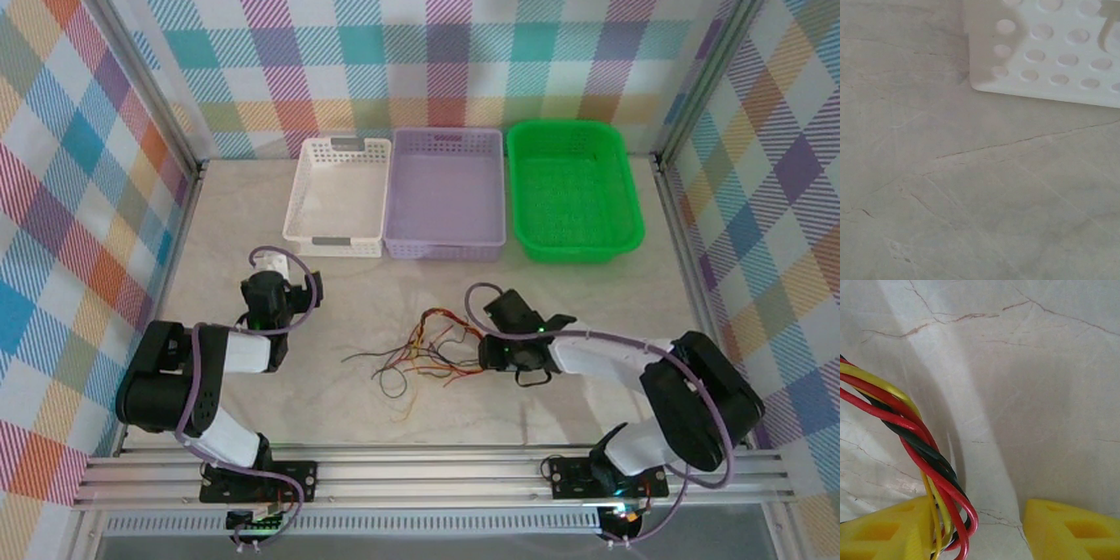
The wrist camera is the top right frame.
[request] how much up/down does the arm need to go, in the gripper's own frame, to face the white basket at <1056, 33> straight on
A. up: 36 mm B. down: 36 mm
[reply] A
[request] Would the white basket at <1056, 33> remain out ahead of the end effector after it moves 27 mm forward?
A. Yes B. No
[reply] A
[request] How far left or right should I steer the arm to line up with the white basket at <1056, 33>?
A. right: 38 mm B. left: 38 mm
[reply] A
